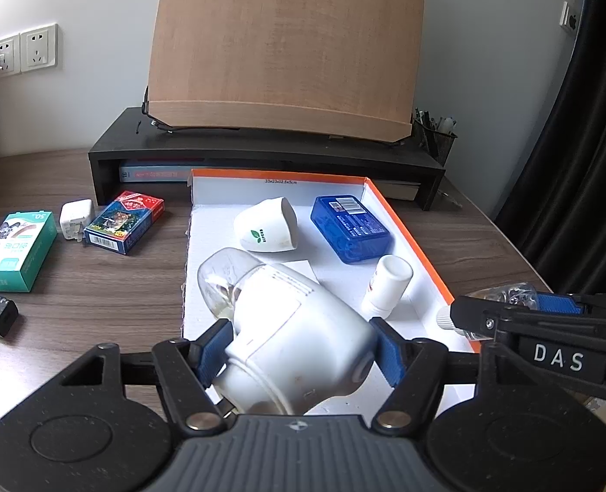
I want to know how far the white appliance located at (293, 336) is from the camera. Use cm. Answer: Roughly 11.2 centimetres.
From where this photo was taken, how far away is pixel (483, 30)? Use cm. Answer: 50.1 centimetres or so.
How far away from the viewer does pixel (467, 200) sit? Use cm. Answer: Depth: 56.6 centimetres.
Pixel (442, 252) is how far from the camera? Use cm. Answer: Looks like 40.9 centimetres.
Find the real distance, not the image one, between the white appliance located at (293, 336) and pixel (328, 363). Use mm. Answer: Roughly 16 millimetres in a straight line.
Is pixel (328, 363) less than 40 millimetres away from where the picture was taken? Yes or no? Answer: No
